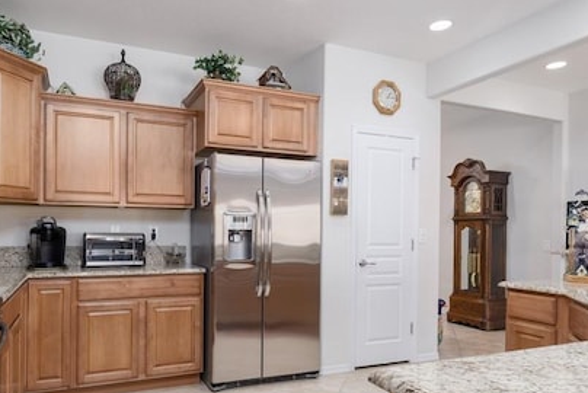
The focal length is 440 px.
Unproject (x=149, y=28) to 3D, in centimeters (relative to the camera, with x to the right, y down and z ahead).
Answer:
(-111, -126, 334)

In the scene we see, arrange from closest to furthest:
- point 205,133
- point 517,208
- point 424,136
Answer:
point 205,133
point 424,136
point 517,208

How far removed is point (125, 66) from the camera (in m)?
3.38

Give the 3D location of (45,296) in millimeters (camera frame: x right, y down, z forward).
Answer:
(-1621, 648, 2652)

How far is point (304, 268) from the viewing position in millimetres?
3424

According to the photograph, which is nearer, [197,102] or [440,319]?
[197,102]

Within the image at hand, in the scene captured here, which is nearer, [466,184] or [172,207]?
[172,207]

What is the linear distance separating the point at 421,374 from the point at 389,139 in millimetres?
3270

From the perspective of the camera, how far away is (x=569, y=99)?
17.6 feet

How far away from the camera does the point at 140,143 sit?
10.8 ft

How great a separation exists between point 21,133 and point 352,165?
2513 millimetres

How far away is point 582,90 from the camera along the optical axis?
5.27m

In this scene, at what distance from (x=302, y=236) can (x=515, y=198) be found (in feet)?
11.8

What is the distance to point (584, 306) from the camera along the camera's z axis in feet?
7.51

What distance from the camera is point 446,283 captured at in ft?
22.0

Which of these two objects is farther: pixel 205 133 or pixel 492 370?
pixel 205 133

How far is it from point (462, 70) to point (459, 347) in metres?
2.72

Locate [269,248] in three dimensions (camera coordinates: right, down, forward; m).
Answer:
(-0.19, 0.40, 3.28)

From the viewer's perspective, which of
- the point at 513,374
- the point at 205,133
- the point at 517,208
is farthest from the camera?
the point at 517,208

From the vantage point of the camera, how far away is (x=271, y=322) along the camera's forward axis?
3.26 meters

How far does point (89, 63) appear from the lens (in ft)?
11.5

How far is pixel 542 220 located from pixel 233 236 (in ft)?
13.2

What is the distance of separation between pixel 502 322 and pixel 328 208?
3.25 metres
